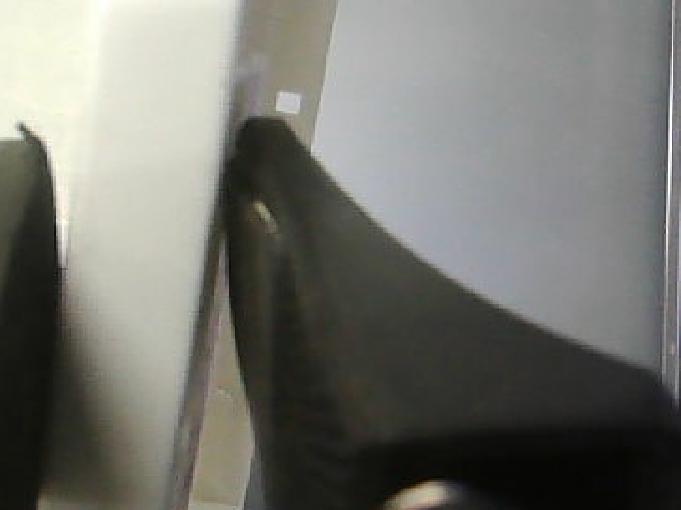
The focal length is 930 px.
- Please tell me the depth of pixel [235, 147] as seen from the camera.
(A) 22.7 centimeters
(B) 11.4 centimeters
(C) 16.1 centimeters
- (B)
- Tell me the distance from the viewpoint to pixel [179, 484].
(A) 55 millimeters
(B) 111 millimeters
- (B)
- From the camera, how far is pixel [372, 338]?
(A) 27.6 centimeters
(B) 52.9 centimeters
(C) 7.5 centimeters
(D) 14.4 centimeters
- (C)
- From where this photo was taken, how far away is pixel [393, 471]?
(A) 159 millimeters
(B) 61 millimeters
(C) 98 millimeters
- (B)
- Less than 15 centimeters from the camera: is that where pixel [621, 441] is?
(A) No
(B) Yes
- (B)
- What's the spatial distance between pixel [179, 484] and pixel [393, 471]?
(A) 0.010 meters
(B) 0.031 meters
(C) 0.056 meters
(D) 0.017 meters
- (C)
